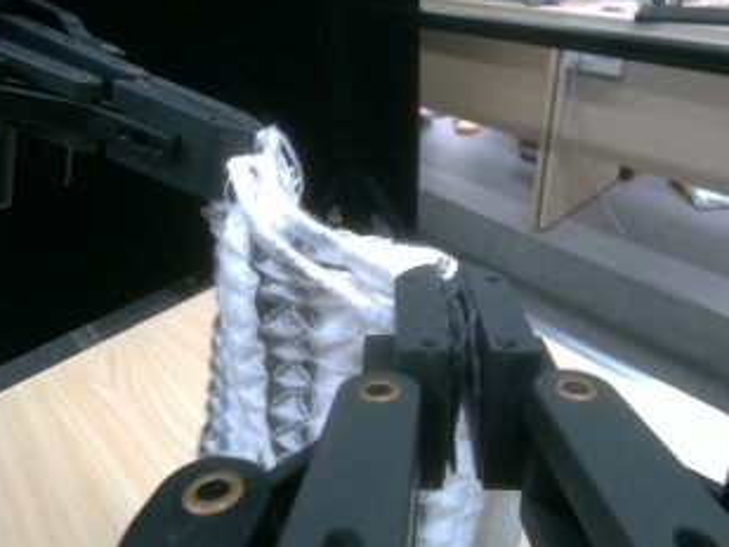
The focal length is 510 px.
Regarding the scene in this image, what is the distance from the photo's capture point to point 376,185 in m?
1.63

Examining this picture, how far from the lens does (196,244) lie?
136.4cm

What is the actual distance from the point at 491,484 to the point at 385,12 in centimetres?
138.3

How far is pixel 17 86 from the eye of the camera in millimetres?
140

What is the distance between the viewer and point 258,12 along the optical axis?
1248 millimetres

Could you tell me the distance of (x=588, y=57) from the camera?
144.7 cm

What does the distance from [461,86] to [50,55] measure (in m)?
1.86

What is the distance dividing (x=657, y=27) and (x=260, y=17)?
0.98 metres

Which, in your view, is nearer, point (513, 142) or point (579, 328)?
point (579, 328)

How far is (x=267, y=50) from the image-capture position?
130.6 cm

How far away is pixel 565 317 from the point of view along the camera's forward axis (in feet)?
4.82

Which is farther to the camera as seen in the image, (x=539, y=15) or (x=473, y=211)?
(x=473, y=211)

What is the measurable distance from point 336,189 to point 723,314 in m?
1.21

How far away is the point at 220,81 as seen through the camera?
126.4 cm

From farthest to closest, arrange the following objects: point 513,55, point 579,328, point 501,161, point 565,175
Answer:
point 501,161 > point 565,175 > point 513,55 > point 579,328

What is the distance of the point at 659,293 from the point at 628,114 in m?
0.55

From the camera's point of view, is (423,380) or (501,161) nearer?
(423,380)

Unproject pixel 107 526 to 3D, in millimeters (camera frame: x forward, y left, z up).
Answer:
(412, 200, -198)

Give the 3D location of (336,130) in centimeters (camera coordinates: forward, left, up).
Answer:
(154.2, 8.2, 42.7)

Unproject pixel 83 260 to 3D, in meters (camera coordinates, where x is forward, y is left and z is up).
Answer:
(1.192, 0.629, 0.029)

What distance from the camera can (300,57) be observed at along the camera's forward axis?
53.95 inches

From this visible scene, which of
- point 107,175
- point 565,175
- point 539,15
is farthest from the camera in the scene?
point 565,175

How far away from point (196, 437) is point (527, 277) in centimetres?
134.9
